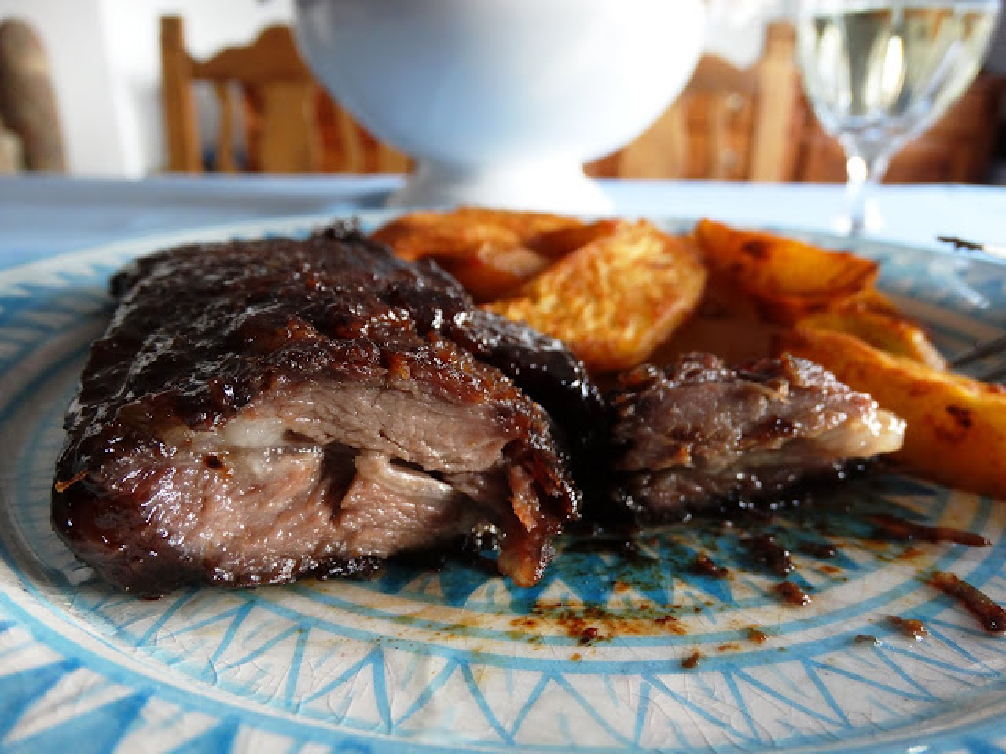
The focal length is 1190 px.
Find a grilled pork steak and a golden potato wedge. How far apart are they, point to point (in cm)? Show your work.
Grilled pork steak: at (312, 421), depth ≈ 24.9 cm
Golden potato wedge: at (613, 296), depth ≈ 32.1 cm
Offset in the image plane ≈ 7.6 cm
Depth offset = 32.1 - 24.9 = 7.2 cm
Total distance = sqrt(offset in the image plane^2 + depth offset^2) = sqrt(7.6^2 + 7.2^2) = 10.5 cm
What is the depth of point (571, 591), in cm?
25.5
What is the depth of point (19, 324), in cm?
32.9
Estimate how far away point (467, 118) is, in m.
0.452
